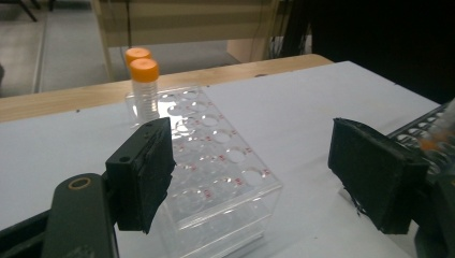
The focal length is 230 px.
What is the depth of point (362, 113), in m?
0.395
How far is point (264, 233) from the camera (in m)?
0.210
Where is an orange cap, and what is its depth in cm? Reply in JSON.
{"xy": [143, 67], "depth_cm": 17.5}
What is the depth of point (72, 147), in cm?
26.5
